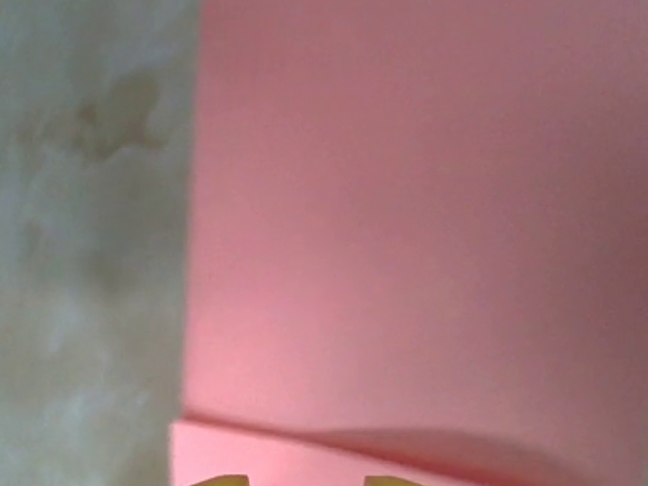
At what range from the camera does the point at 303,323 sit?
0.144 m

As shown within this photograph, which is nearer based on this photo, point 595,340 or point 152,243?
point 595,340

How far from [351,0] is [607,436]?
0.102m

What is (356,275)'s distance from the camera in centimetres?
14.0

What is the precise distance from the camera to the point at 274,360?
14.6 cm

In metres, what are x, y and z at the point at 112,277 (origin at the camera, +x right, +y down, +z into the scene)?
(-0.067, 0.011, 0.205)

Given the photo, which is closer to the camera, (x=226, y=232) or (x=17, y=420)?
(x=226, y=232)

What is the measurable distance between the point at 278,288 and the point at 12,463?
144mm

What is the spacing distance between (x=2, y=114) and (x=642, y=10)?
22.4cm

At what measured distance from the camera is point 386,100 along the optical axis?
0.139 m

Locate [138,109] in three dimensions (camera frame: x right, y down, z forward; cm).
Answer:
(-5.9, -4.2, 20.6)

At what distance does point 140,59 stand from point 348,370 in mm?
127

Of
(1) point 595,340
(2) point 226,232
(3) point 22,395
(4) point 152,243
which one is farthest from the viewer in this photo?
(3) point 22,395

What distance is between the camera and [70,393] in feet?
0.691

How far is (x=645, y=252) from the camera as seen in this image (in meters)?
0.123

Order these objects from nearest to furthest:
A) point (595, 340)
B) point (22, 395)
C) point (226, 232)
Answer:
point (595, 340), point (226, 232), point (22, 395)

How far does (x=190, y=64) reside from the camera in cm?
19.5

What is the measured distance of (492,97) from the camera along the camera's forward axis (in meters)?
0.133

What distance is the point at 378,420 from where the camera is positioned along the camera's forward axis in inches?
5.48

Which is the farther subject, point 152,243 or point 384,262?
point 152,243

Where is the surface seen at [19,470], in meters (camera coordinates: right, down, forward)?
(-0.107, 0.079, 0.222)

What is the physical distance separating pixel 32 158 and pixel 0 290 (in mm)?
50
